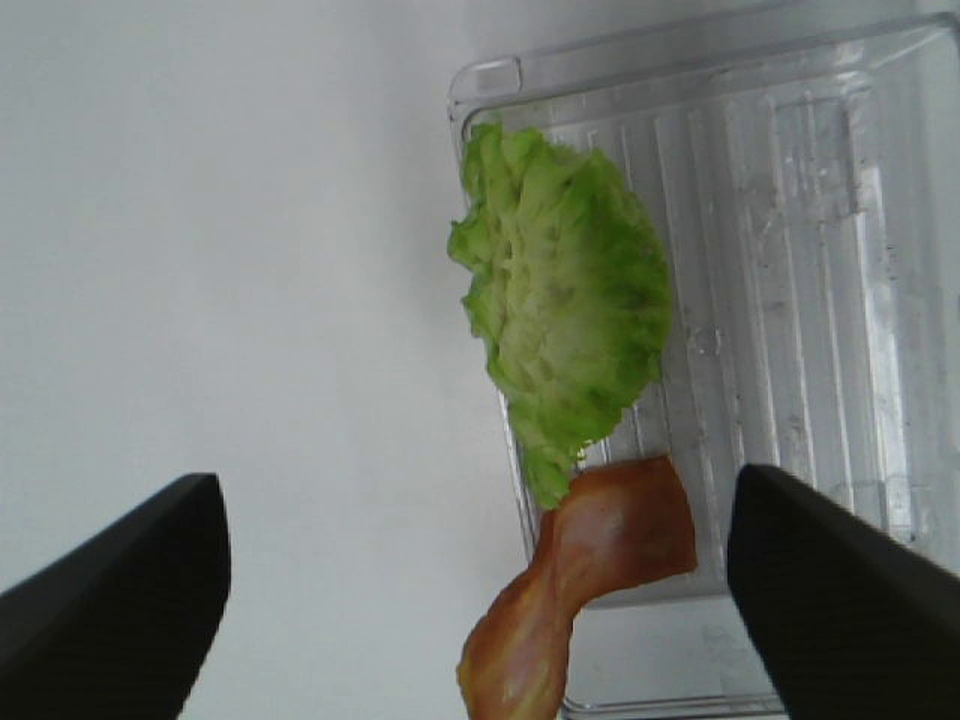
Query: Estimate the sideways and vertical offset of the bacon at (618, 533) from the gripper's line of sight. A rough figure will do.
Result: 5 centimetres right; 9 centimetres down.
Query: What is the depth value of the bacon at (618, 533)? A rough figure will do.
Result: 26 centimetres.
